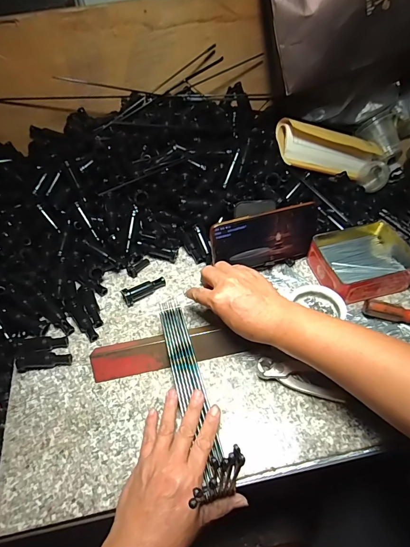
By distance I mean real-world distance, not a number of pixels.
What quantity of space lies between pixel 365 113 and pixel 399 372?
0.553 m

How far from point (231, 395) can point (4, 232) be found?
18.49 inches

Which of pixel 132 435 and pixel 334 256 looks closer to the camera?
pixel 132 435

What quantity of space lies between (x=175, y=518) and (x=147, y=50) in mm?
663

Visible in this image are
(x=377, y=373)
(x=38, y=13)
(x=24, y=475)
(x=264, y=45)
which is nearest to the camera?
(x=377, y=373)

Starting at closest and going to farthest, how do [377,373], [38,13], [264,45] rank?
[377,373]
[38,13]
[264,45]

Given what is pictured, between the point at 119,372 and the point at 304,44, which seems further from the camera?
the point at 304,44

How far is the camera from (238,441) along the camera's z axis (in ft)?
1.193

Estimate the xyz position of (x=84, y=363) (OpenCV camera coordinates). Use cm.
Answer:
(-15.9, 11.9, 43.6)

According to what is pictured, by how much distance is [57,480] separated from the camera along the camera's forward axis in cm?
34.6

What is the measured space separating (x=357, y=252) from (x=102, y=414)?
435mm

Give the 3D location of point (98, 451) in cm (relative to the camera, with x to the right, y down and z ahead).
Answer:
(-12.0, 19.9, 36.3)

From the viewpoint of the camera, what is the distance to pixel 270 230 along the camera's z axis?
0.497m

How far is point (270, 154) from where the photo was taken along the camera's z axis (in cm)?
58.6

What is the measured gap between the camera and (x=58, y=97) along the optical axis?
0.589 meters

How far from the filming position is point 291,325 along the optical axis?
1.171 ft

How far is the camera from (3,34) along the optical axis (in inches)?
20.55

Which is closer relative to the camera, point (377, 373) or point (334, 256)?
point (377, 373)

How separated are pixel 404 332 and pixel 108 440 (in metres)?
0.397

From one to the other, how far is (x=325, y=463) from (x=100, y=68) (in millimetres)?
665

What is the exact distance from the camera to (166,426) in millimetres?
356

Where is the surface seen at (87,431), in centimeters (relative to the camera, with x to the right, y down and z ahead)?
(-13.6, 18.4, 37.8)

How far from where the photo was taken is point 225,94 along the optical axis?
649mm
